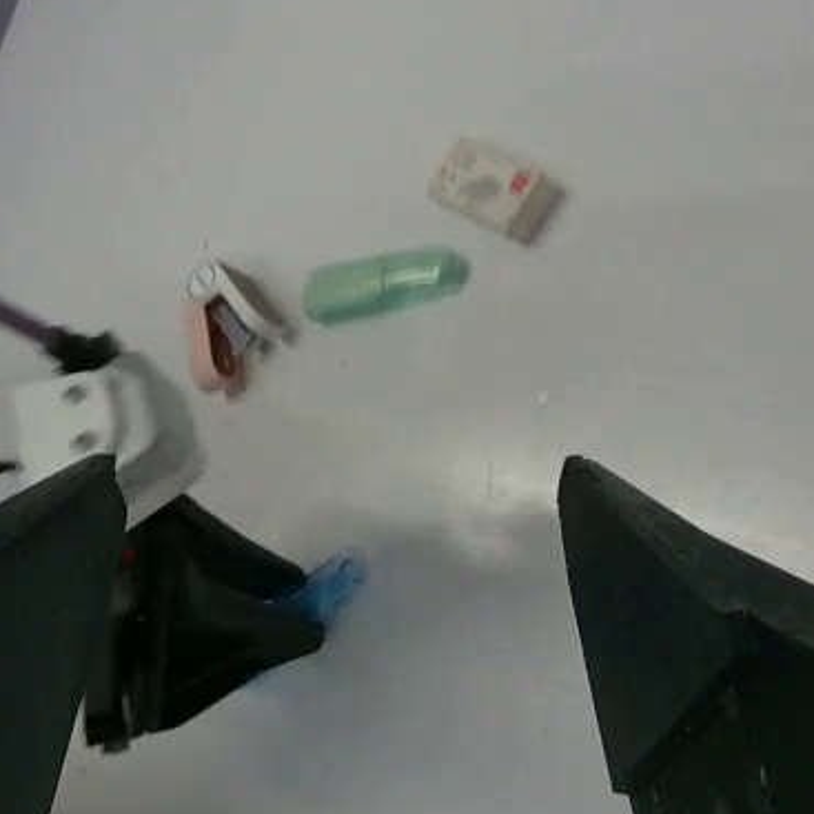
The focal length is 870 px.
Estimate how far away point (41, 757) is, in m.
0.115
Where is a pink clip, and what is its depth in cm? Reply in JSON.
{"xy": [225, 322], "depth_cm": 44.8}
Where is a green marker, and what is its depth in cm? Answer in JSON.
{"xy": [387, 285], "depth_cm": 40.3}
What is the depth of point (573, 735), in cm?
30.5
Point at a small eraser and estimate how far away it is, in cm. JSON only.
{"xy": [500, 187], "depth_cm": 37.4}
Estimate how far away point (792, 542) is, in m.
0.282
